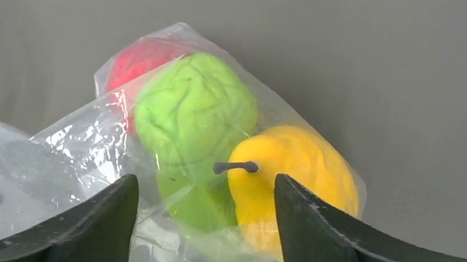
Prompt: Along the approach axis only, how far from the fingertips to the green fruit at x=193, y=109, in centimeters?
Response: 4.3 cm in the pointing direction.

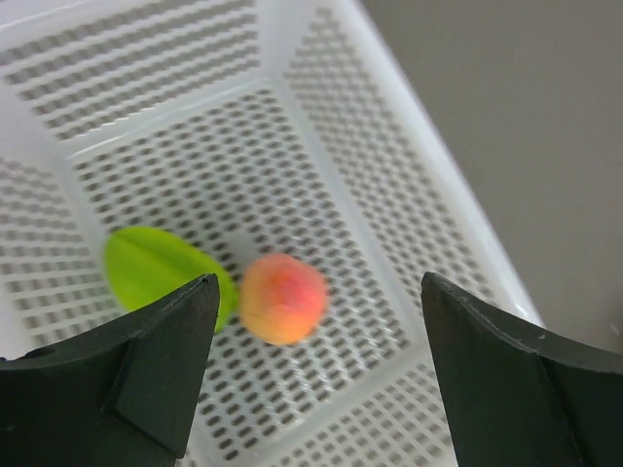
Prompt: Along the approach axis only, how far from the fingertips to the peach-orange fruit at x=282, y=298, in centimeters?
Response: 4.4 cm in the pointing direction.

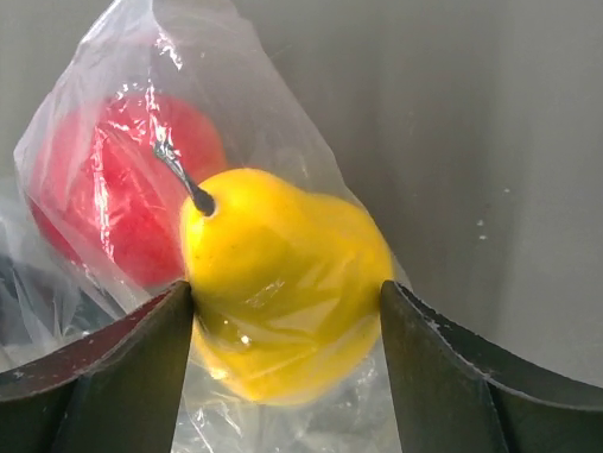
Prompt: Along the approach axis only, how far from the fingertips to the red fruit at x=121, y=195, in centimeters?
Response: 3.3 cm in the pointing direction.

